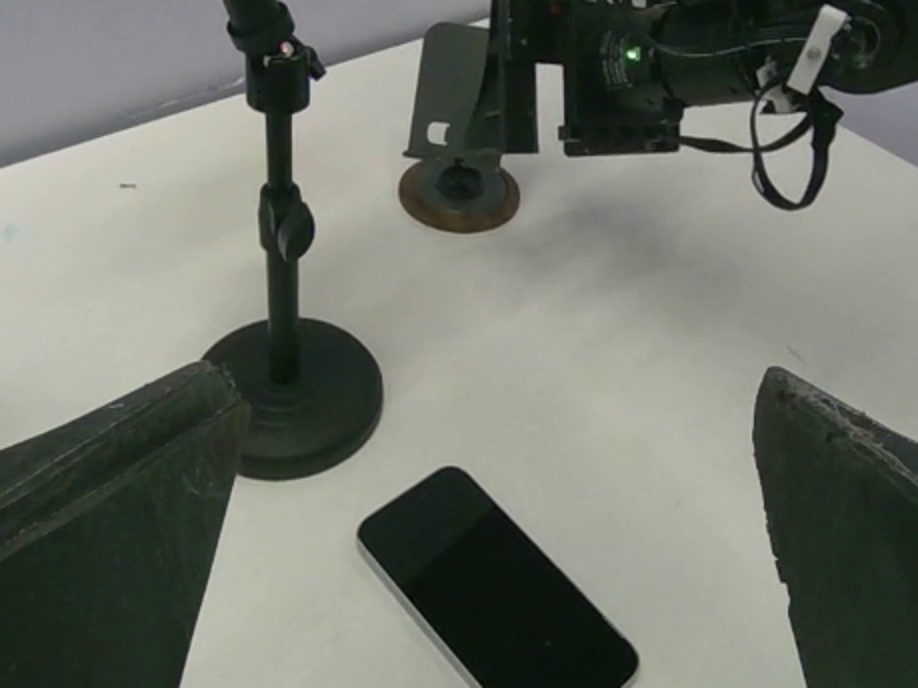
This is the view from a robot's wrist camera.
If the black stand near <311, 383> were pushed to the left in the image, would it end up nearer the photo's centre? No
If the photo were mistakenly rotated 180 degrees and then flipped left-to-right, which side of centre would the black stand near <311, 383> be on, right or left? Left
